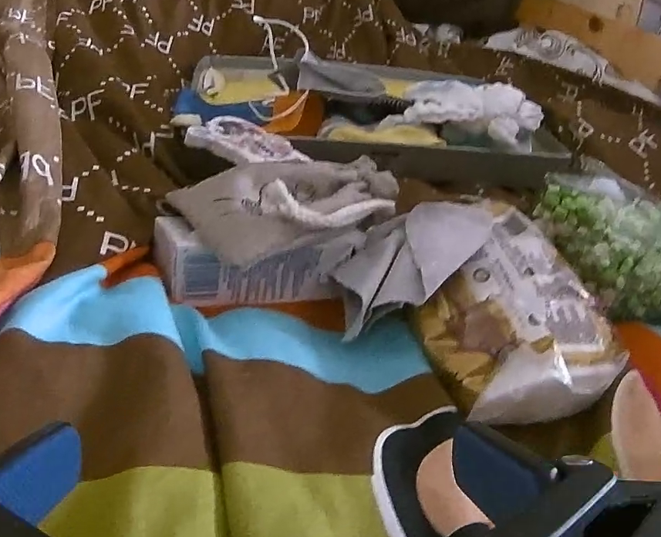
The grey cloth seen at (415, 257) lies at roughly 12.7 inches from the camera.
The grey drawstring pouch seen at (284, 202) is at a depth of 12.1 inches.
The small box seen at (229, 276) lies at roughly 12.7 inches from the camera.
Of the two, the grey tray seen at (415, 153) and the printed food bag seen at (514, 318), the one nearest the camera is the printed food bag.
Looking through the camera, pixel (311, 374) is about 10.5 inches away.
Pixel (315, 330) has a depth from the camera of 12.7 inches.
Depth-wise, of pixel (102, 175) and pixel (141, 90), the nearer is pixel (102, 175).
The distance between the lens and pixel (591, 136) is 22.4 inches.
